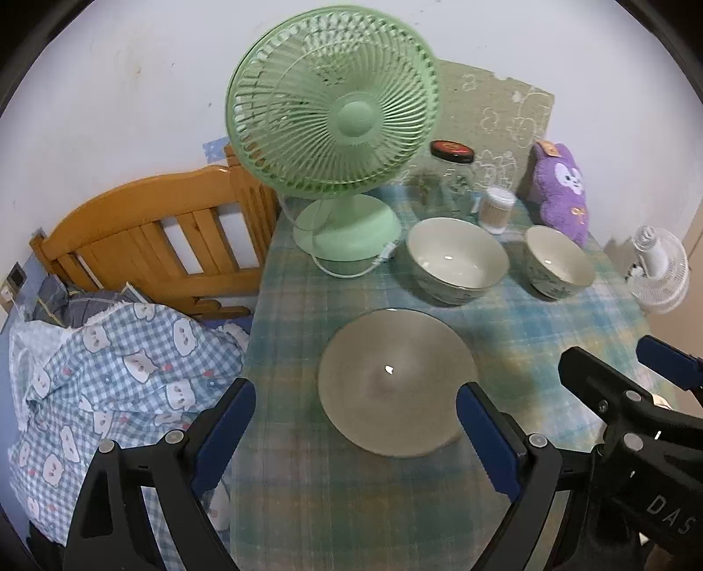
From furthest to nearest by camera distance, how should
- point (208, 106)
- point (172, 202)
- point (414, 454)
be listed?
point (172, 202), point (208, 106), point (414, 454)

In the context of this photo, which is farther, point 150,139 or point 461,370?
point 150,139

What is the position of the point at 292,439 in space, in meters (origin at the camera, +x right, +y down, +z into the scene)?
(-0.058, 0.126, 0.229)

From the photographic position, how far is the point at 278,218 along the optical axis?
455 mm

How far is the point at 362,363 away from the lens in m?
0.228

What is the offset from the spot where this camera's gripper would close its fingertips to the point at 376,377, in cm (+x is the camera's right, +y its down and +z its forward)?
(2.0, 2.8, 10.2)

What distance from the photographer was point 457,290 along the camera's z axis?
0.259 m

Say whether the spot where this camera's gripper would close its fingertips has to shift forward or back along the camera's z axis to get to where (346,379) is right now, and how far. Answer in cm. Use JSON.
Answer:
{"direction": "forward", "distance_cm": 8.2}

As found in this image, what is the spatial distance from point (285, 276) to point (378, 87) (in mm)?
263

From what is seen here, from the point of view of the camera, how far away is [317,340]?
0.298 metres

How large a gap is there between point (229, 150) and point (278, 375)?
1.288ft

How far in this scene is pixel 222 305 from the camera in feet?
2.396

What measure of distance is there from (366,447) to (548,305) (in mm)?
334

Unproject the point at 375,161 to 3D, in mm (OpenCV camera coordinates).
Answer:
(21, -141, 236)

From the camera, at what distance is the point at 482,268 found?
318mm

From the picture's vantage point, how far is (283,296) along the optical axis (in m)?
0.338

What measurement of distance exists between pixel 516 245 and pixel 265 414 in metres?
0.457

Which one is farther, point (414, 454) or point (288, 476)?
point (288, 476)

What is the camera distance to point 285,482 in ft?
0.662

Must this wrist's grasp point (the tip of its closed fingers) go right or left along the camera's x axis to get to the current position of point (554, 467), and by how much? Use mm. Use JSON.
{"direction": "right", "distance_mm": 58}

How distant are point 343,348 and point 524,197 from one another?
564mm

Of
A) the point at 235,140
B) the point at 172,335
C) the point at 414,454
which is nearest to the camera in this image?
the point at 414,454

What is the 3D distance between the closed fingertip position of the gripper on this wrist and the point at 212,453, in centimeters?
7.8

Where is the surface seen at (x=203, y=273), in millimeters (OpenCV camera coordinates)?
(-392, -85, 621)

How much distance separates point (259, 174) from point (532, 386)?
37.0 centimetres

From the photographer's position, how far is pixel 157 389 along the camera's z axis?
45.1cm

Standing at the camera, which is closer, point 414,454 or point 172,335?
point 414,454
